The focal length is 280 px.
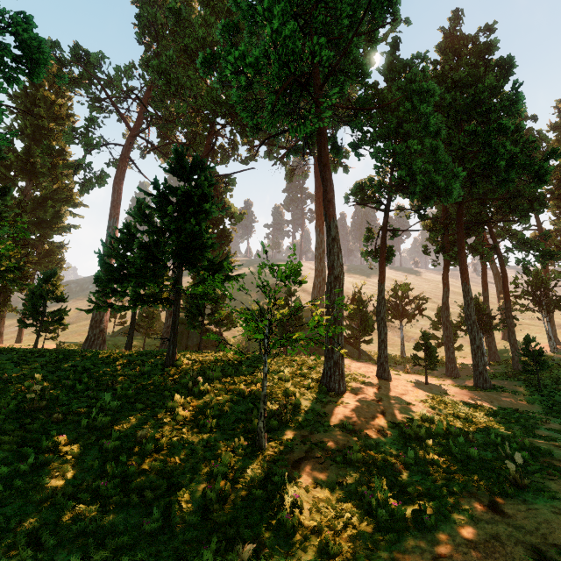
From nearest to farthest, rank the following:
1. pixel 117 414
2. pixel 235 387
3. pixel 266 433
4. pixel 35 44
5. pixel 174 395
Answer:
pixel 266 433 → pixel 117 414 → pixel 174 395 → pixel 235 387 → pixel 35 44

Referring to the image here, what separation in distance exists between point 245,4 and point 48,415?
20.9m

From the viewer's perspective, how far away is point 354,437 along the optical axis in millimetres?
8883

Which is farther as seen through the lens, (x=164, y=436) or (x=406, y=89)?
(x=406, y=89)

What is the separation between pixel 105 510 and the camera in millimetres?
5246

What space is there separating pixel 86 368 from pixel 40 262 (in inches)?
1438

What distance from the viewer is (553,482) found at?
266 inches

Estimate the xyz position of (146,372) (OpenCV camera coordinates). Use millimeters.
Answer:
(-5890, 4075, 12359)

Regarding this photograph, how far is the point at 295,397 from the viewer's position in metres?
11.5

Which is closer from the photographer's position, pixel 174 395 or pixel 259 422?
pixel 259 422

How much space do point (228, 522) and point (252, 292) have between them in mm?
55449

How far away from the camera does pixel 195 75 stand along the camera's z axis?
2831cm

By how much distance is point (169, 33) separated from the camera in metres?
36.8

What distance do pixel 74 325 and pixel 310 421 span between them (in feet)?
182

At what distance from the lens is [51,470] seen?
5996 mm

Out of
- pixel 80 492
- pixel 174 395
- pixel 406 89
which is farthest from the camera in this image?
pixel 406 89

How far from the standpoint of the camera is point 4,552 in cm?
430

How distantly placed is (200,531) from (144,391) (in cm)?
667

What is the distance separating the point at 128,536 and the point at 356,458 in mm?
5276

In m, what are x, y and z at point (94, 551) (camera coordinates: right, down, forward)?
(-2.93, 4.27, 4.41)

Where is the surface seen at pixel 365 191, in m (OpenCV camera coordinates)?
(7.01, -7.37, 23.25)

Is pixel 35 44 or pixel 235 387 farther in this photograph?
pixel 35 44

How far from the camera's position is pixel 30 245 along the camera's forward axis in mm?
38344
